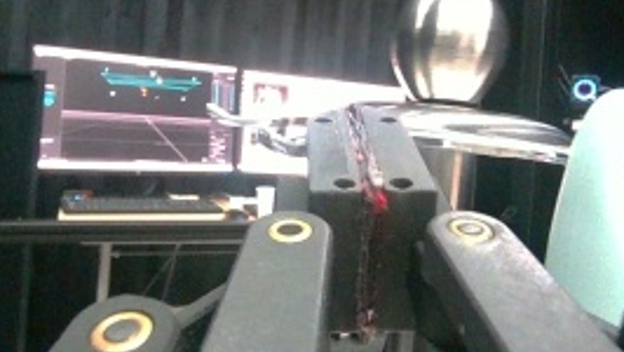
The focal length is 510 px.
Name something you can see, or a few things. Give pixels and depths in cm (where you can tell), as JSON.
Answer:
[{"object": "ball", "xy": [449, 38], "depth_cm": 13.5}, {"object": "green handle", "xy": [620, 205]}]

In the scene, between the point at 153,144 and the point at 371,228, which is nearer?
the point at 371,228

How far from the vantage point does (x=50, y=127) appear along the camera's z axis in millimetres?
1388

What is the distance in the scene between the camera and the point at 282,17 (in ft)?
6.74

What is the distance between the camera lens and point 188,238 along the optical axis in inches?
42.29

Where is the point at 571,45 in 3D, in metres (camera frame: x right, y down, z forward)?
(0.717, -0.361, 1.392)

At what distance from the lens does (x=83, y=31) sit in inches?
68.91

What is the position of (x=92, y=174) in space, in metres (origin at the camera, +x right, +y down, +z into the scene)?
(-0.632, -0.005, 1.457)

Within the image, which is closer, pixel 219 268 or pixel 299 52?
pixel 219 268

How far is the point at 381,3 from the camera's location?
2.24 meters

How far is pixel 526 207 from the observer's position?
146.1 centimetres

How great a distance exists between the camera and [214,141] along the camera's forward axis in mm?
1592

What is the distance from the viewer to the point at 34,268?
1.82 meters

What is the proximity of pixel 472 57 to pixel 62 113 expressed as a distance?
57.78 inches

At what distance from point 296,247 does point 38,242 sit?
103.4cm

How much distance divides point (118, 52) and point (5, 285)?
733 millimetres

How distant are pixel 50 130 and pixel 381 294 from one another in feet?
4.92

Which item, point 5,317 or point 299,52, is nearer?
point 5,317
